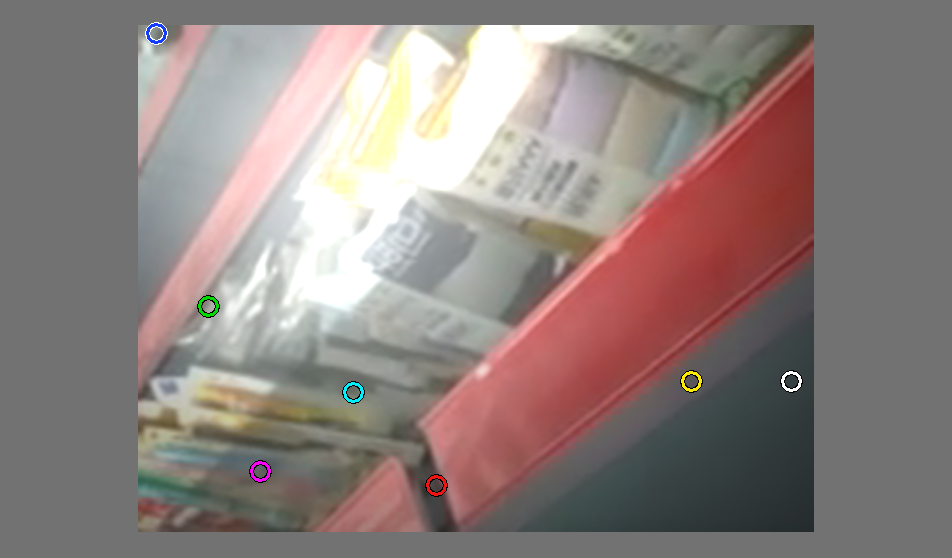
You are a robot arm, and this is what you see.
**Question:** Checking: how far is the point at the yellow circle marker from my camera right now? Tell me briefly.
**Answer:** Maybe 29.2 cm.

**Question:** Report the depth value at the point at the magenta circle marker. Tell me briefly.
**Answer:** Roughly 114.8 cm.

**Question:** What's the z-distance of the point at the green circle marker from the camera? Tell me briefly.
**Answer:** The depth is 97.4 cm.

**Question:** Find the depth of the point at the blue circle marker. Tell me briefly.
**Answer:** Its depth is about 131.3 cm.

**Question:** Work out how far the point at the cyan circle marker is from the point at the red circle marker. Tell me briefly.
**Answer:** That's roughly 63.3 cm.

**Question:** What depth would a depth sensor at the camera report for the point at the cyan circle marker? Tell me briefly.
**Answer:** Close to 101.3 cm.

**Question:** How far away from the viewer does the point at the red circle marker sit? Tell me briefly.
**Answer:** Depth: 38.8 cm.

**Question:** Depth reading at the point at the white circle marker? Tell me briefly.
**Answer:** I'd estimate 29.2 cm.

